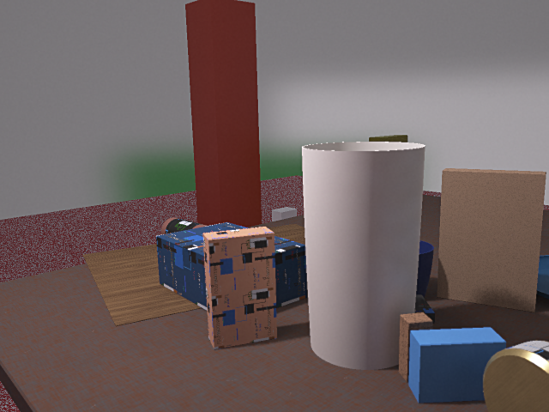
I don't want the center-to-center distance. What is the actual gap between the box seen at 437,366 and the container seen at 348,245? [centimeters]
3

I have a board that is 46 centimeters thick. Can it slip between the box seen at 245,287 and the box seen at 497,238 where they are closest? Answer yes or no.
No

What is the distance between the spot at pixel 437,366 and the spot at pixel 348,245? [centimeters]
13

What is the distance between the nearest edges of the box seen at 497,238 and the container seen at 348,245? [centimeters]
12

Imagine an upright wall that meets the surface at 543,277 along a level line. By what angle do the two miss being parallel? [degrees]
90

